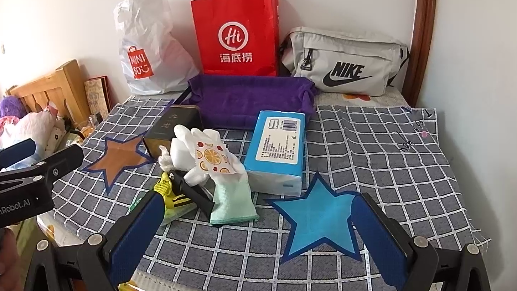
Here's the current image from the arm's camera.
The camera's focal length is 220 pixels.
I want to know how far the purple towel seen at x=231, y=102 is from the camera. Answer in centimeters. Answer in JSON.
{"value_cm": 57.7}
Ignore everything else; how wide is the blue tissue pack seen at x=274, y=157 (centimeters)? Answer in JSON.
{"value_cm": 8.8}
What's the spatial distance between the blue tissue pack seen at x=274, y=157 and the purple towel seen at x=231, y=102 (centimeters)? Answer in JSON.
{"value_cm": 28.5}
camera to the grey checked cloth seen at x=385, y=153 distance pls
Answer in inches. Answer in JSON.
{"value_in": 15.3}
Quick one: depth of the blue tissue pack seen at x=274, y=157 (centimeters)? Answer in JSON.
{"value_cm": 33.6}
